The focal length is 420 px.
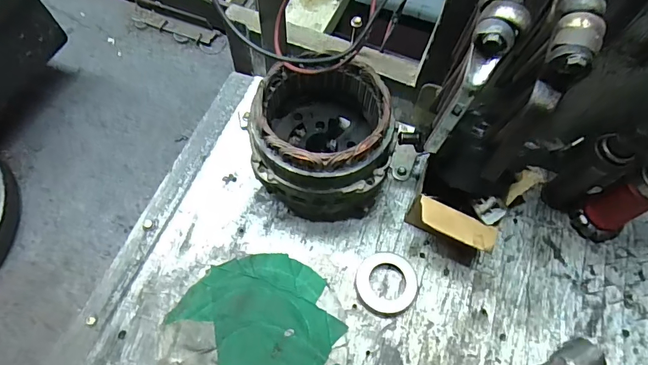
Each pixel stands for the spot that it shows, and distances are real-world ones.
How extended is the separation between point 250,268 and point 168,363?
10.7 centimetres

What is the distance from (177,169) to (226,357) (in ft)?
0.69

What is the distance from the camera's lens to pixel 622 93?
357 mm

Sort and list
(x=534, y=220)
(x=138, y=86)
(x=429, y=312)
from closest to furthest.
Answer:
(x=429, y=312), (x=534, y=220), (x=138, y=86)

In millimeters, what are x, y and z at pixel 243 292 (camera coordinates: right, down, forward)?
(-76, 103, 396)

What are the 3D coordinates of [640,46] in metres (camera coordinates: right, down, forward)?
(0.238, -0.102, 0.317)

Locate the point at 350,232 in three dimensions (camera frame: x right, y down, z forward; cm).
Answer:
(2.8, 5.1, 43.6)

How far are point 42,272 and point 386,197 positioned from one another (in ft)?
1.20

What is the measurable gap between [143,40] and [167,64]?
5.5cm

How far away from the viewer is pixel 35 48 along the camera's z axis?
1.565ft

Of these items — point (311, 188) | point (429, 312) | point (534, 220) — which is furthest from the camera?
point (534, 220)

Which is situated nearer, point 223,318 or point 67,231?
point 223,318

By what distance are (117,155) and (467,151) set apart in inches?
15.66

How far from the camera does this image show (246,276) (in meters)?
0.40

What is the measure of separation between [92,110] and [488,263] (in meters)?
0.50

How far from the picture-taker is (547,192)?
45.9 cm

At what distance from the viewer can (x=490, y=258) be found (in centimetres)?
42.8

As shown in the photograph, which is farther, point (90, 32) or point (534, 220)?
point (90, 32)

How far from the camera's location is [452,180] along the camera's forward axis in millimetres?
370

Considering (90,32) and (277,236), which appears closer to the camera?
(277,236)

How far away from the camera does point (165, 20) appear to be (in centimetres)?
59.3

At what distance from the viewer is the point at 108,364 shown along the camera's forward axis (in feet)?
1.22

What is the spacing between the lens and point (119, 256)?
1.386 feet
